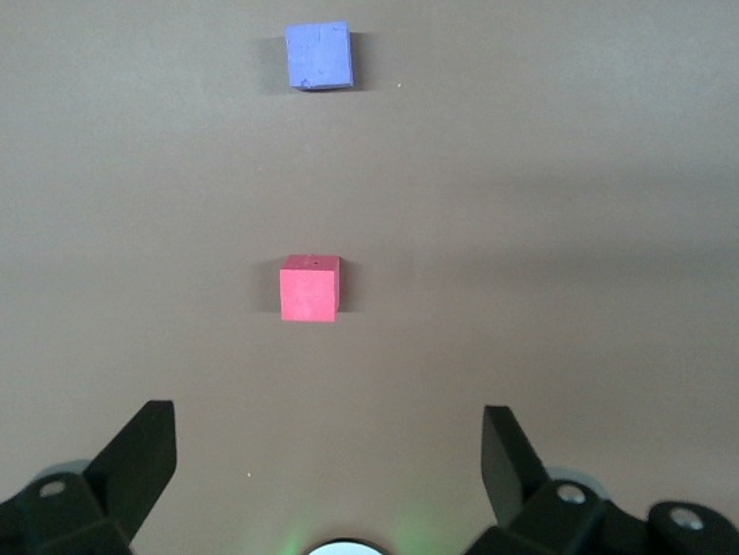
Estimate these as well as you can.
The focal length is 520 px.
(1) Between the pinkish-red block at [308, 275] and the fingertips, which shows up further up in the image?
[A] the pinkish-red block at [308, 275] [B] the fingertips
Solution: A
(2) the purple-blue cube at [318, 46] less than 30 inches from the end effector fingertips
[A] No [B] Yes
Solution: B
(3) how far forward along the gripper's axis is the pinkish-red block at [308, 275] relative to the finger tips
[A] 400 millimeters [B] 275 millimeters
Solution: A
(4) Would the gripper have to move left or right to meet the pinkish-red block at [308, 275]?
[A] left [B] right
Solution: A
